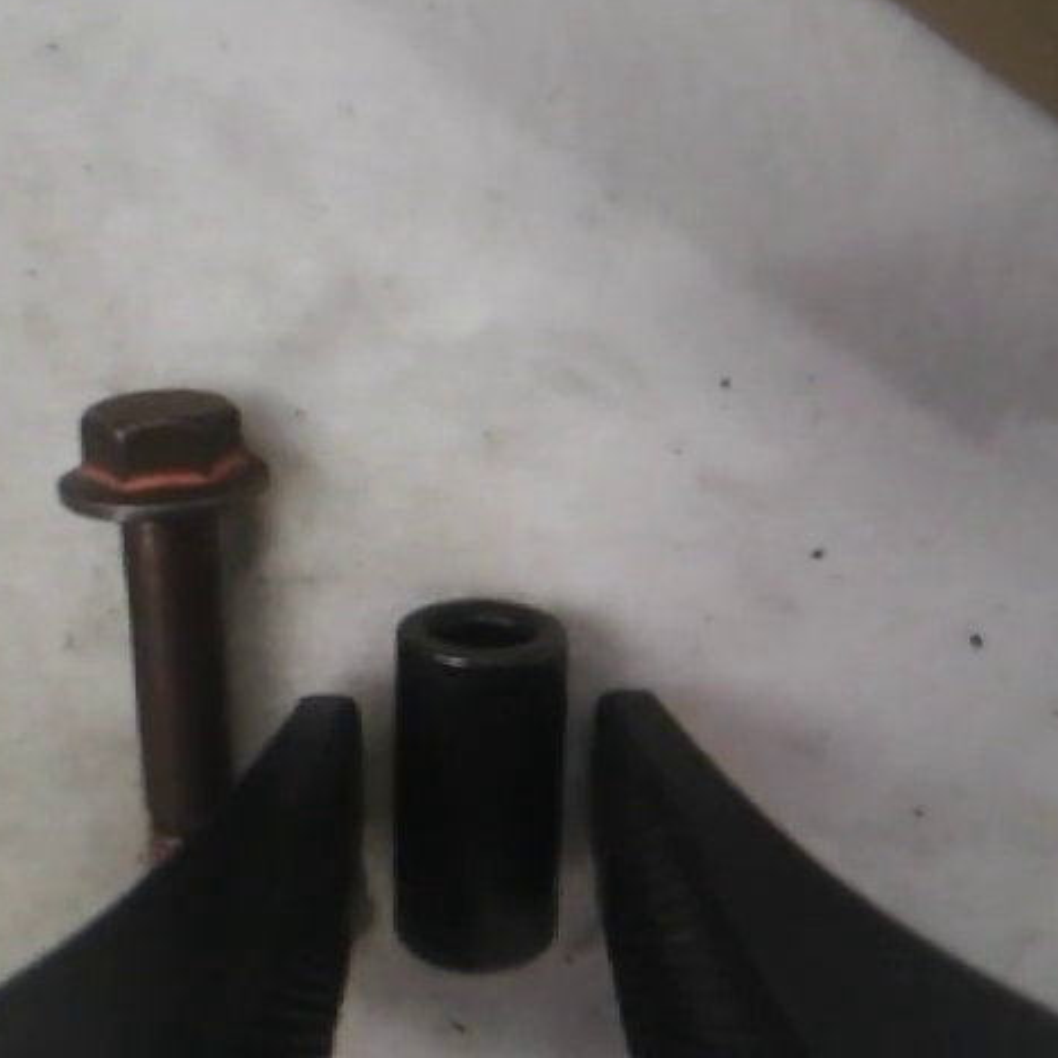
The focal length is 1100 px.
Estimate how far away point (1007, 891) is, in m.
0.124
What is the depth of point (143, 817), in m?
0.132
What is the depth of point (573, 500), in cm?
12.0
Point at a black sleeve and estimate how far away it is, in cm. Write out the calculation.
Pixel: (480, 790)
Opposite edges: (480, 600), (480, 973)
Size in pixels = 973 - 600 = 373 px
Actual size ~ 3.8 cm
Distance from the camera = focal length * actual size / size in pixels = 1100 * 3.8 / 373 = 11.2 cm
